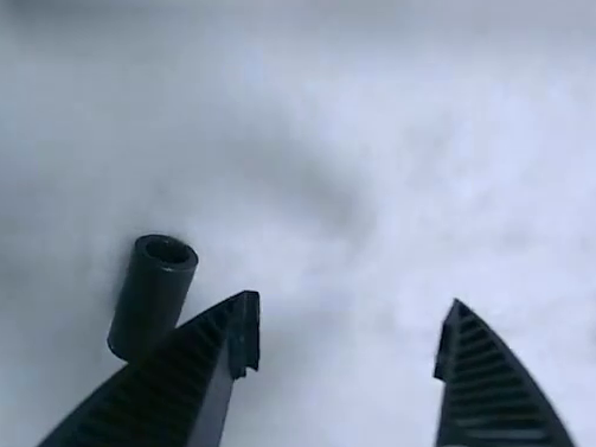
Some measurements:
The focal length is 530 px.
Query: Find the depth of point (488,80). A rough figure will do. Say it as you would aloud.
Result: one hundred thirty millimetres
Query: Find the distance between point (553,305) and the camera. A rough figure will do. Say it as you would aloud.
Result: one hundred fifty-one millimetres
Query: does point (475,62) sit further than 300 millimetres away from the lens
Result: nope
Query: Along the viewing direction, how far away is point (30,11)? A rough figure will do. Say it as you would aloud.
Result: one hundred thirty-one millimetres
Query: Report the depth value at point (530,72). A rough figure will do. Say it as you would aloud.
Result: one hundred twenty-nine millimetres
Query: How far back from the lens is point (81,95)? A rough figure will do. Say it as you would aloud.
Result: one hundred thirty-eight millimetres
